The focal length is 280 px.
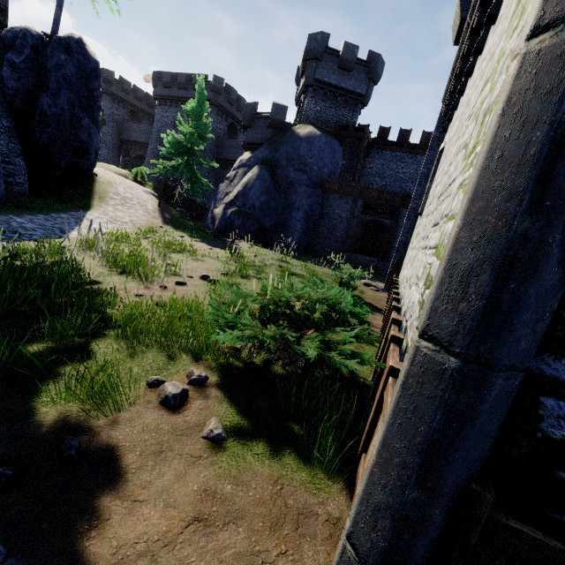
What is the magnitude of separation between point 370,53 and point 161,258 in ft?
86.8

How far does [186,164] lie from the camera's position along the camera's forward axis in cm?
2442

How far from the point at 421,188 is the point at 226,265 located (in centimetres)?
909

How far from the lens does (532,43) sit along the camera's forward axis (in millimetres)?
1150

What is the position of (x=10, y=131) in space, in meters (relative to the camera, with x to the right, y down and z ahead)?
(-13.40, -7.45, 13.90)

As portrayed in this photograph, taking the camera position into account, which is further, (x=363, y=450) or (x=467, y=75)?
(x=467, y=75)

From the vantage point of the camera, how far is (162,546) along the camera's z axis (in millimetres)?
1825

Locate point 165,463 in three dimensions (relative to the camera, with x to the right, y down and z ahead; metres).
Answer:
(-0.99, 1.53, 2.39)

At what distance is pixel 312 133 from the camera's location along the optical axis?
22750 millimetres

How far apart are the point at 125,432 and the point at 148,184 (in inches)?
1191

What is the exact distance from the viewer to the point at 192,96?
3722cm

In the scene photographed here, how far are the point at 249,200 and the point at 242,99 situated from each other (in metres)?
27.9

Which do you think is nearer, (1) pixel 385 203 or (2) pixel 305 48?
(1) pixel 385 203

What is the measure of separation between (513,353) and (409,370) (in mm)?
449

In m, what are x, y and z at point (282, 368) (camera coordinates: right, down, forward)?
(-0.01, 1.34, 4.38)

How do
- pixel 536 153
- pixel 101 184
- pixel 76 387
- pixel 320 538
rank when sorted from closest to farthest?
pixel 536 153
pixel 320 538
pixel 76 387
pixel 101 184

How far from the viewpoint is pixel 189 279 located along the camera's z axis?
26.2 feet

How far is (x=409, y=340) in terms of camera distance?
342cm

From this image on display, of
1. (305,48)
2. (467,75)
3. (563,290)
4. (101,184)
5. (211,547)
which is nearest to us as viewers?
(563,290)

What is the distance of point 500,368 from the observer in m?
1.21

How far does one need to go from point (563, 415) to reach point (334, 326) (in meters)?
3.32

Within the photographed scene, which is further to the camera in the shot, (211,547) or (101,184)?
(101,184)

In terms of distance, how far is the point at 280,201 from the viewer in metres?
21.5
